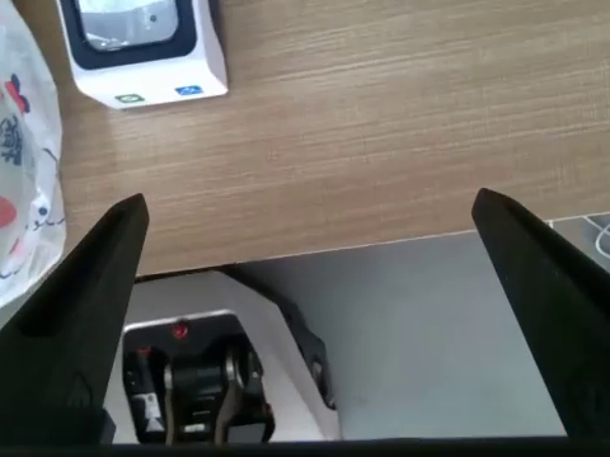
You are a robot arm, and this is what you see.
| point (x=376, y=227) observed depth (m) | 0.322 |
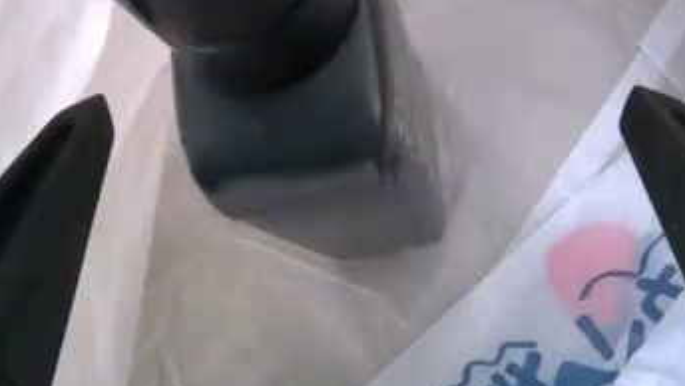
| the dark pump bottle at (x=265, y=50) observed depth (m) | 0.083 |
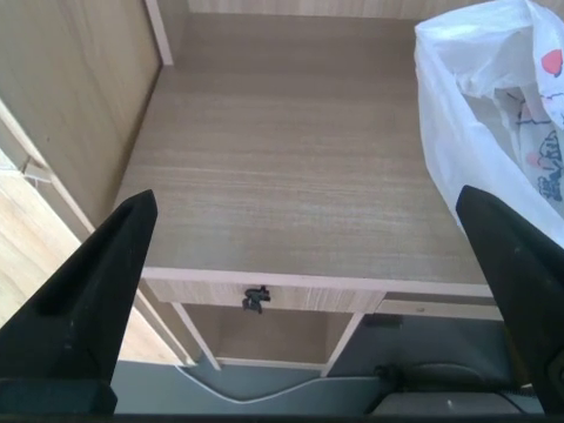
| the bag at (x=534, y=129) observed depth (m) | 0.511 |
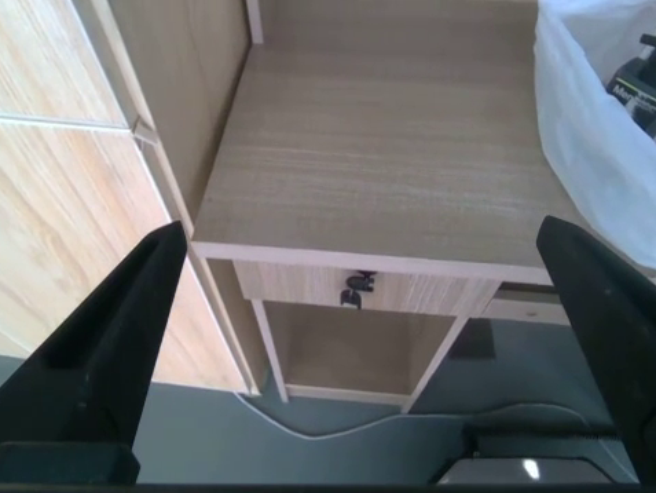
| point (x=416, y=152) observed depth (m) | 0.522 |
